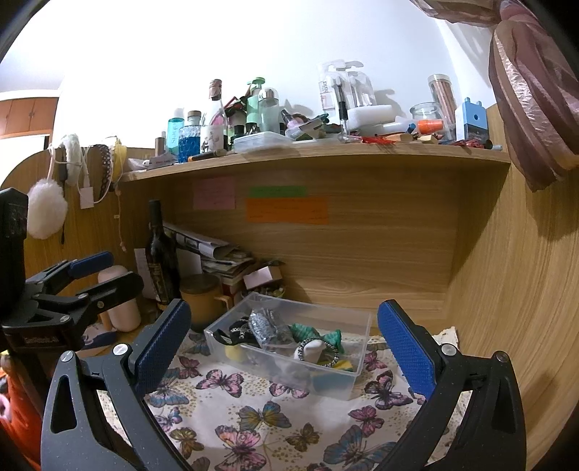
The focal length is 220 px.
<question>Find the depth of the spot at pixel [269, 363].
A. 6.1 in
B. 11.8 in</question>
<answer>B.</answer>
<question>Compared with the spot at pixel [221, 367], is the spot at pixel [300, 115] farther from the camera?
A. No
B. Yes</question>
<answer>B.</answer>
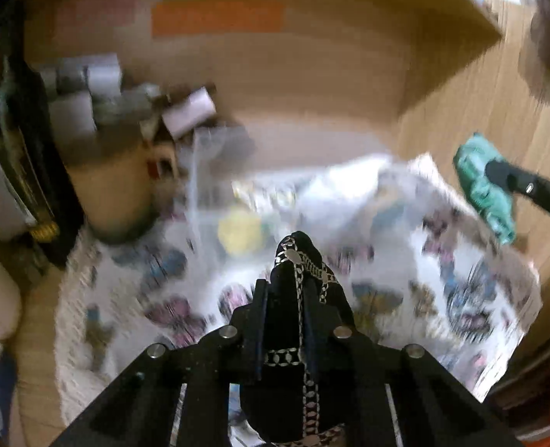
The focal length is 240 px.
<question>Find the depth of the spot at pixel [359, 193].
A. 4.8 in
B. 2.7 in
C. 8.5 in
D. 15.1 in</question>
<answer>C.</answer>
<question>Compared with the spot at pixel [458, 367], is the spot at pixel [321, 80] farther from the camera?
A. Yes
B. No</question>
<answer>A.</answer>
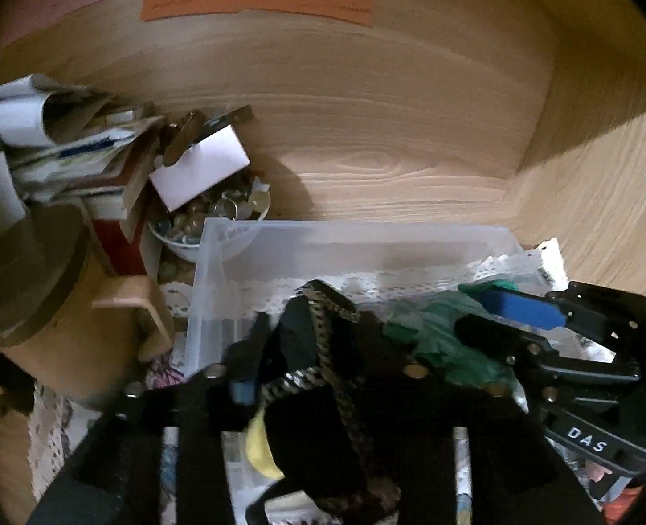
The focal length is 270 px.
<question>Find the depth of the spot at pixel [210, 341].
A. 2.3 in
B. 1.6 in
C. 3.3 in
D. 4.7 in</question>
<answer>D.</answer>
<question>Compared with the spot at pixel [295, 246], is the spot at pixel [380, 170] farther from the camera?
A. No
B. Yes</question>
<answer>B.</answer>
